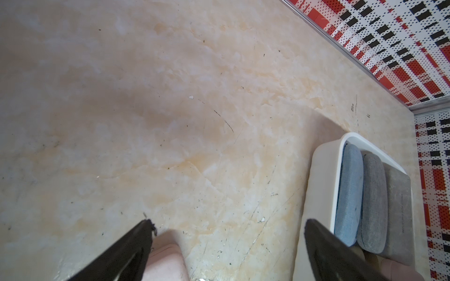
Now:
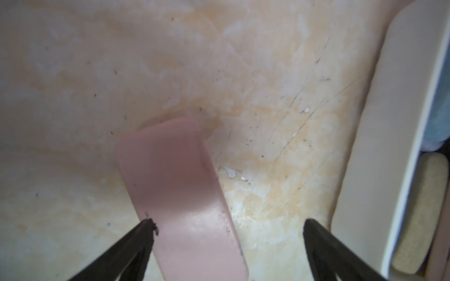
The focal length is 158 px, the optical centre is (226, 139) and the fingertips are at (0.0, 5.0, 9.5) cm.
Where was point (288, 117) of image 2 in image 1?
[249, 228]
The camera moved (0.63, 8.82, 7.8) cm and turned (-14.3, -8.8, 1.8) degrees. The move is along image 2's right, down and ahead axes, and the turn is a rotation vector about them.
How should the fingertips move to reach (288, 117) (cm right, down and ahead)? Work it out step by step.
Match in image 1: (249, 228)
Lens distortion: small, but non-square pixels can throw off triangulation
Estimated depth ≈ 18.4 cm
Right of the camera ≈ 7.2 cm
Down from the camera ≈ -2.3 cm
Offset = (right, down, depth) − fingertips = (7.2, -2.3, 18.4) − (0.0, 5.0, 9.5) = (7.2, -7.3, 8.9) cm
Between the fingers? no
